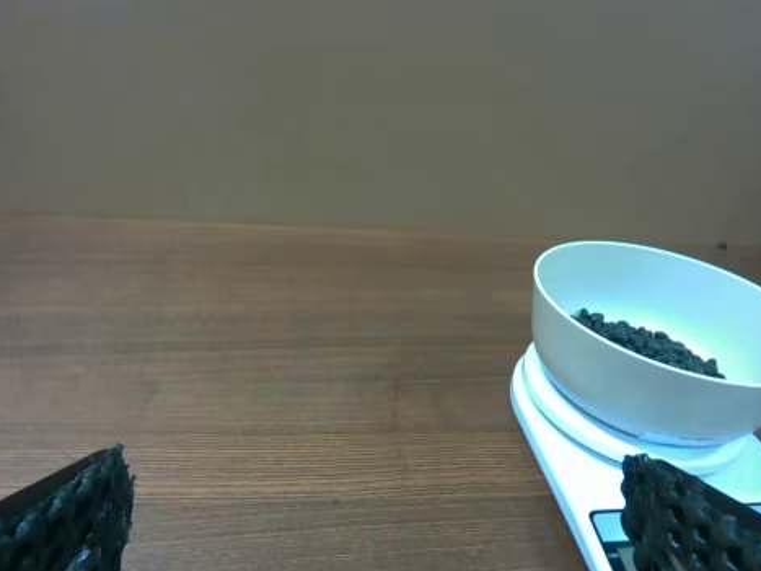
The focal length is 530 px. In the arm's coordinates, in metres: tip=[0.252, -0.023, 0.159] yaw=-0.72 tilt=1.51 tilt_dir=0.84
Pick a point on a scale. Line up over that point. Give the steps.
Scale: at (747, 475)
Spot straight below the gripper: below the image
Offset right in the image ~ 0.227 m
Offset up in the image ~ 0.151 m
Image right, in the arm's axes = (cos(yaw), sin(yaw)) = (cos(-0.72), sin(-0.72)) = (0.752, -0.659)
Image up, in the arm's axes = (-sin(yaw), cos(yaw)) = (0.659, 0.752)
Move = offset right * image right + offset up * image up = 0.227 * (0.752, -0.659) + 0.151 * (0.659, 0.752) = (0.270, -0.036) m
New position = tip + move = (0.252, -0.023) + (0.270, -0.036) = (0.522, -0.059) m
Length of the move = sqrt(0.270**2 + (-0.036)**2) = 0.272 m
Lined up already (within 0.02 m)? 0.272 >= 0.02, so no
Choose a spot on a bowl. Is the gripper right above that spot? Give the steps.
Bowl: at (680, 341)
Spot straight below the gripper: below the image
Offset right in the image ~ 0.227 m
Offset up in the image ~ 0.255 m
Image right, in the arm's axes = (cos(yaw), sin(yaw)) = (cos(-0.72), sin(-0.72)) = (0.752, -0.659)
Image up, in the arm's axes = (-sin(yaw), cos(yaw)) = (0.659, 0.752)
Move = offset right * image right + offset up * image up = 0.227 * (0.752, -0.659) + 0.255 * (0.659, 0.752) = (0.339, 0.042) m
New position = tip + move = (0.252, -0.023) + (0.339, 0.042) = (0.591, 0.019) m
Length of the move = sqrt(0.339**2 + 0.042**2) = 0.342 m
Lined up (within 0.02 m)? 0.342 >= 0.02, so no
